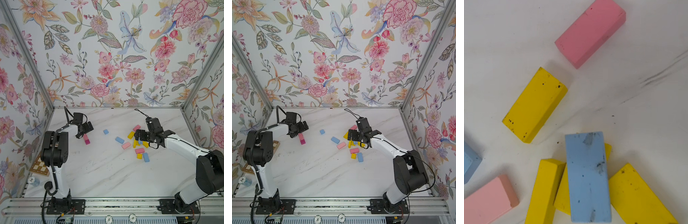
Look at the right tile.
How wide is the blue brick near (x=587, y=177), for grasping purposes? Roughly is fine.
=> 1 inch
